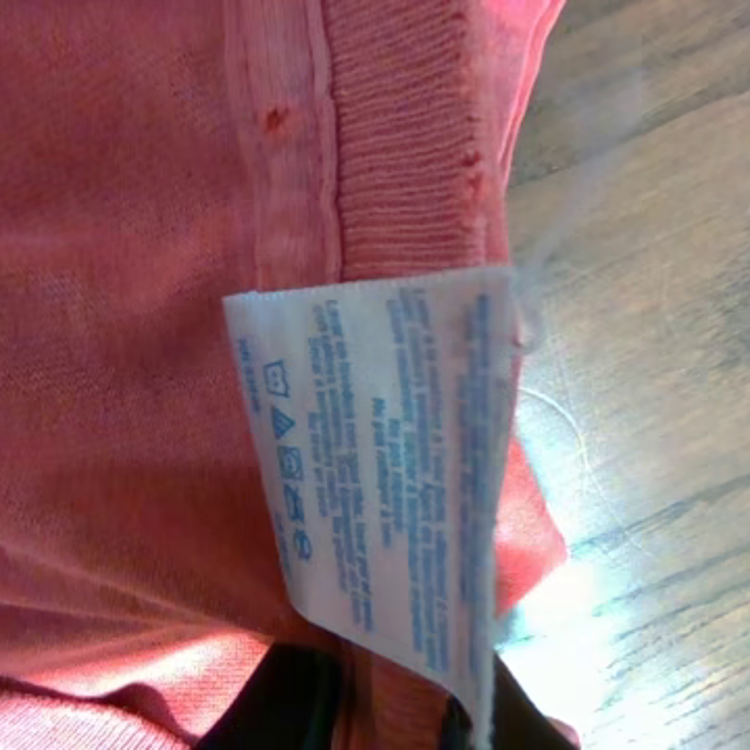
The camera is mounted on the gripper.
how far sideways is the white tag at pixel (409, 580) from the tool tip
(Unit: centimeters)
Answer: 0.4 cm right.
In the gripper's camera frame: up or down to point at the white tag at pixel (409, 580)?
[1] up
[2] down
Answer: 1
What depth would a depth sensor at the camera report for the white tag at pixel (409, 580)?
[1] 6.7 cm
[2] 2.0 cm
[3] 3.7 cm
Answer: 1
